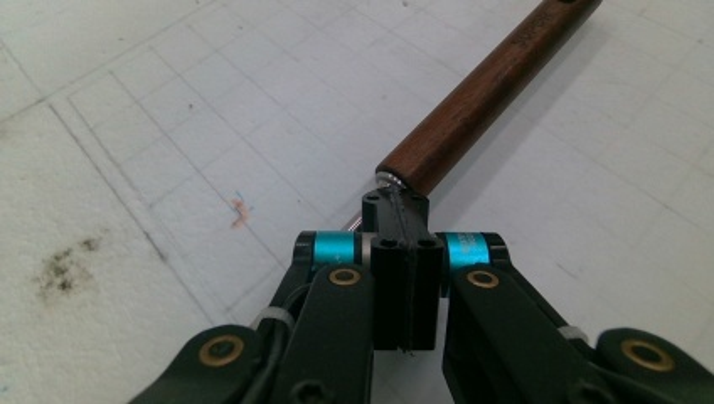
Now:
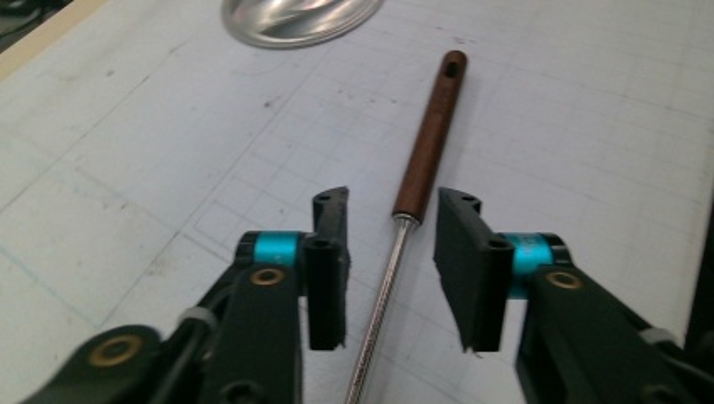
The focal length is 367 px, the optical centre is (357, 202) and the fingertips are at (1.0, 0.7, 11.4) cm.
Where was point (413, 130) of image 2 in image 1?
[419, 46]
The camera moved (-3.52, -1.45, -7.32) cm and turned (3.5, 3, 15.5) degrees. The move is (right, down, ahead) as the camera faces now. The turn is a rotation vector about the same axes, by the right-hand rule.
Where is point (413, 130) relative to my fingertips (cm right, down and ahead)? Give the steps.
Match in image 1: (419, 46)
Lens distortion: small
Without the rotation = (419, 46) rotated by (-3.5, -3, -15.5) degrees = (359, 64)
Parallax in y = 64 - 130 = -66 px
Pixels from centre = 64 - 202 = -138 px
Depth = (focal length × move down - pixels from centre × move ahead) / parallax = (367 × (-1.45) - (-138) × (-7.32)) / (-66) = (-532.15 - 1010.16) / (-66) = -1542.31 / (-66) = 23.4 cm
Right of the camera = (x - centre x) × depth / focal length = (413 - 357) × 23.4 / 367 = 3.6 cm
Down from the camera = (y - centre y) × depth / focal length = (130 - 202) × 23.4 / 367 = -4.6 cm
Offset = (right, down, depth) - fingertips = (3.6, -4.6, 23.4) - (1.0, 0.7, 11.4) = (2.6, -5.3, 12.0) cm
Between the fingers? no
